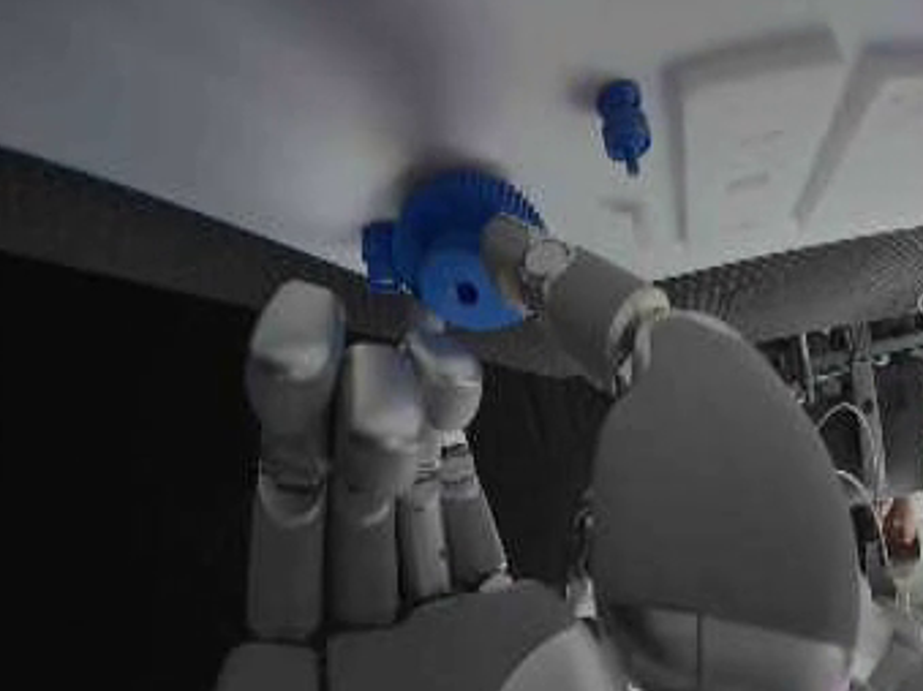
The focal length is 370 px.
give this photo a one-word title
robotics
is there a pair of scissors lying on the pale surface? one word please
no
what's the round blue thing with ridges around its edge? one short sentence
it's a blue gear wheel with teeth around its rim.
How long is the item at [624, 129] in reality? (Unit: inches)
0.9 inches
